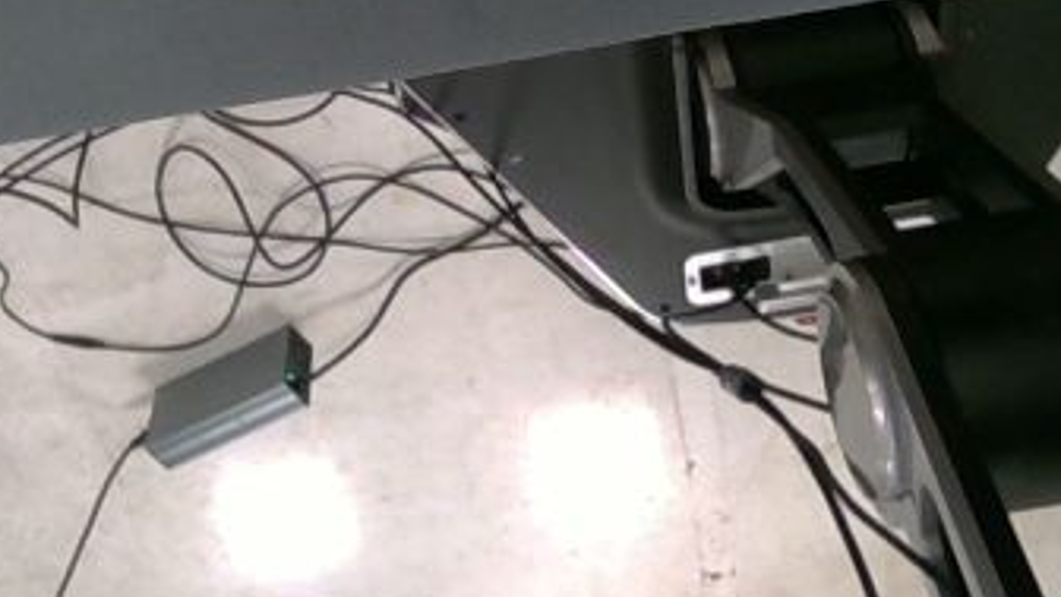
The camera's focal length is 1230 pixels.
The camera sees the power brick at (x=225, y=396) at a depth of 5.0 ft.
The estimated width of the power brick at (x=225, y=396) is 0.4 ft.
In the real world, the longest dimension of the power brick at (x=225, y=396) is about 0.8 ft.
